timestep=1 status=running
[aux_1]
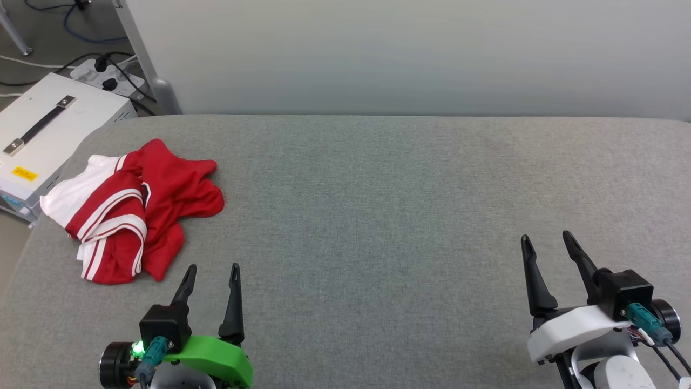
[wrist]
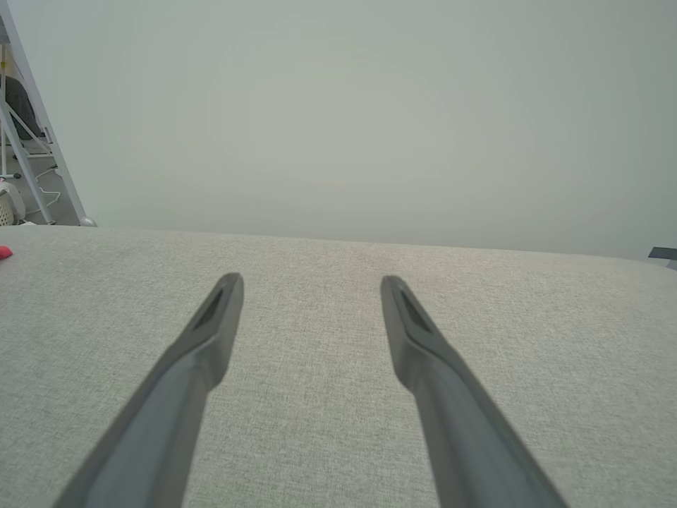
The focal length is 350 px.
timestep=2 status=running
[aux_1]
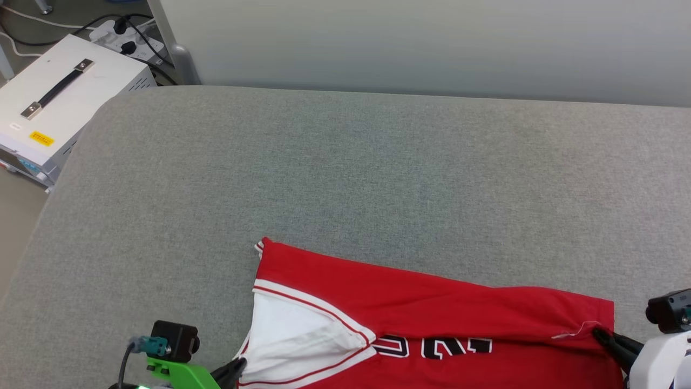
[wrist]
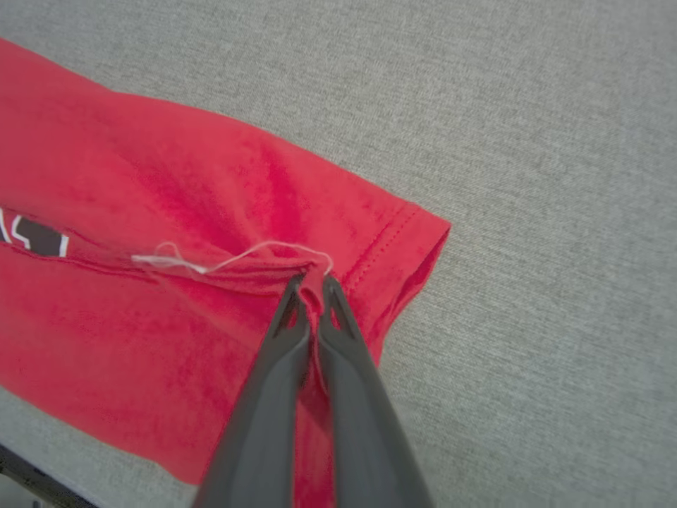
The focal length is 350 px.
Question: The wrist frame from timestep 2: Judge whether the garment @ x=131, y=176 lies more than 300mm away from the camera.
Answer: Nope.

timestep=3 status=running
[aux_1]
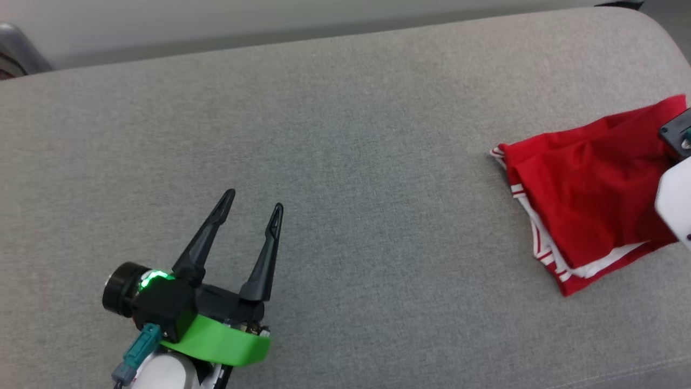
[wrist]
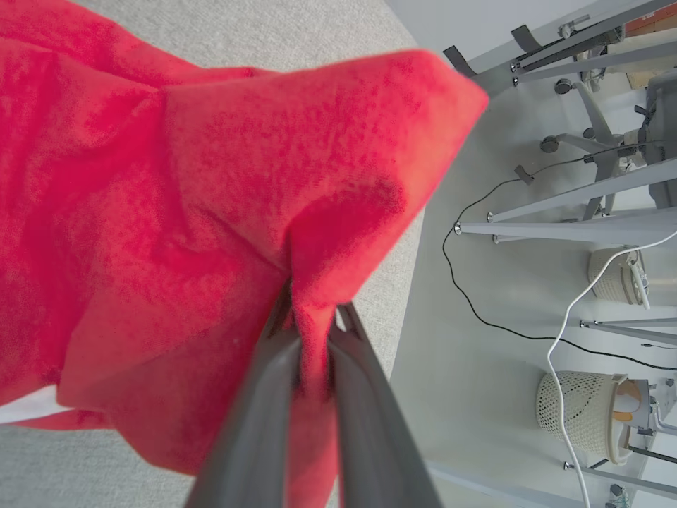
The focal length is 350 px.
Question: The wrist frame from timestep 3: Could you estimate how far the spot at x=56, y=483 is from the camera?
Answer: 150mm.

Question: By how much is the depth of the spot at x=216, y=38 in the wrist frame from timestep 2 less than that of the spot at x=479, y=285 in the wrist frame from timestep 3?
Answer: 1157mm.

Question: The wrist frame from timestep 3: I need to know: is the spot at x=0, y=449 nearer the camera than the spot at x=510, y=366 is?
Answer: Yep.

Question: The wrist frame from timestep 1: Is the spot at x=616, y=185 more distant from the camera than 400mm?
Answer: Yep.

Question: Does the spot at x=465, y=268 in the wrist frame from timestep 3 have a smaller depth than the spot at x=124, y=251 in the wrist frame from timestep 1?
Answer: Nope.

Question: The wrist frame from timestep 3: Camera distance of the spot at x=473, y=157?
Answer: 1318mm.

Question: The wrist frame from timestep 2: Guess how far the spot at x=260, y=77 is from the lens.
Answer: 147mm.

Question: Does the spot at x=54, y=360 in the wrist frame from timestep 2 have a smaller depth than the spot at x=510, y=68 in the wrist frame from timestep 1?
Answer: Yep.

